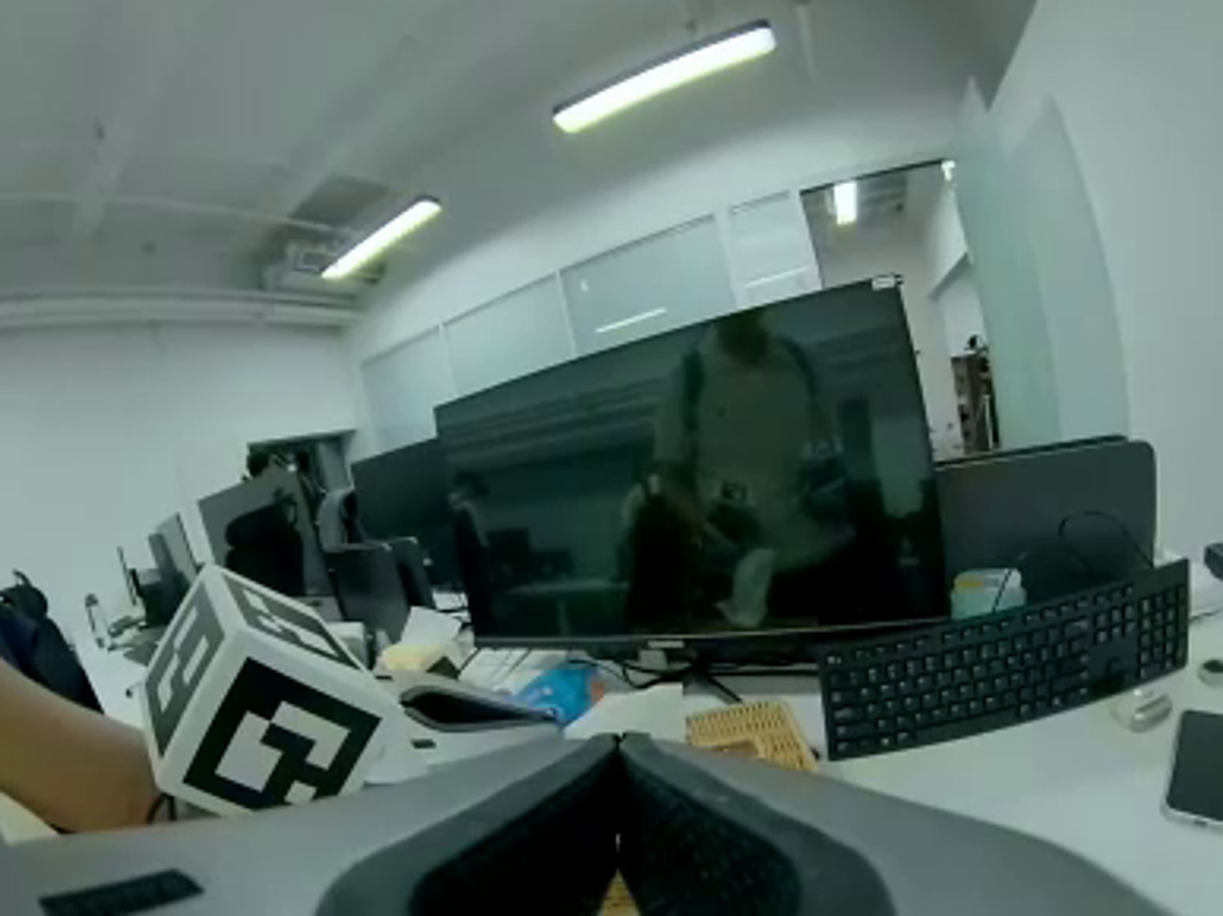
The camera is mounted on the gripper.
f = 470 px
the monitor at (725, 484), width
I need it in cm. Use a full sentence.
=> From the image, the width of the monitor at (725, 484) is estimated at 37.0 cm.
